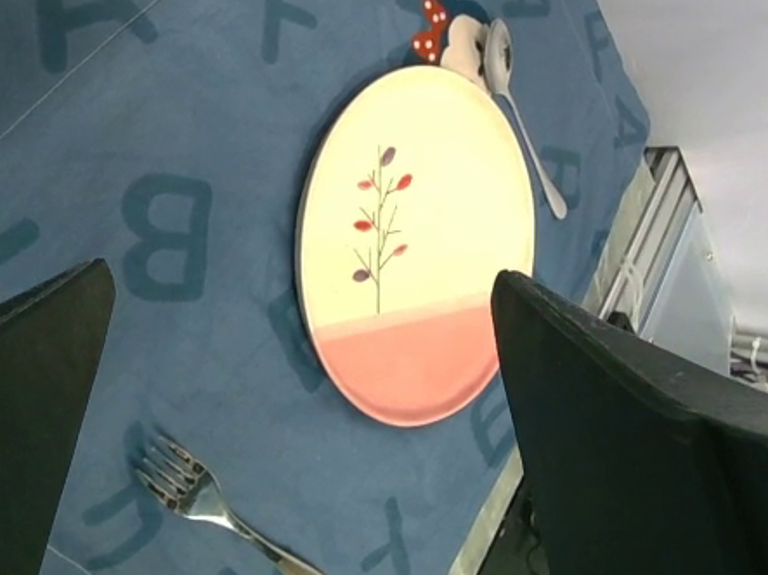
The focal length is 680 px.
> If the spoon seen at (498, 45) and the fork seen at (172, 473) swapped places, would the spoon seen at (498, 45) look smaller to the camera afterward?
no
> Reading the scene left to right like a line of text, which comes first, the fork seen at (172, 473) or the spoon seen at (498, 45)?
the fork
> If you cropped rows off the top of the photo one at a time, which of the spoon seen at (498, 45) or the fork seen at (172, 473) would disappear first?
the spoon
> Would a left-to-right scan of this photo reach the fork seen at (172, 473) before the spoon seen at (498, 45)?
yes
